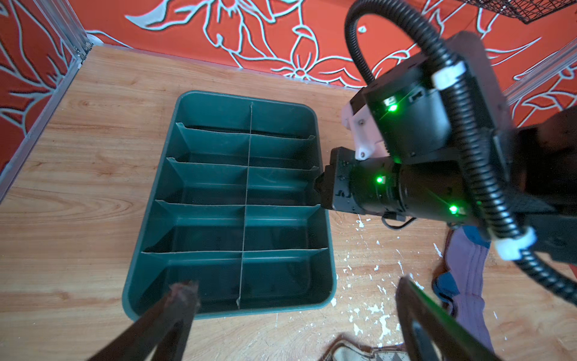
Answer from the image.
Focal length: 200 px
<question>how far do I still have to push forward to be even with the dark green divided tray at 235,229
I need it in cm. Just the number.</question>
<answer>20.5</answer>
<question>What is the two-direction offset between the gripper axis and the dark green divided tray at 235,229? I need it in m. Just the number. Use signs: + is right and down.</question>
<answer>-0.093, 0.143</answer>
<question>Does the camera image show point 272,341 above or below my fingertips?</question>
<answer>below</answer>
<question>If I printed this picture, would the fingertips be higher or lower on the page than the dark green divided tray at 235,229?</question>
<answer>lower</answer>
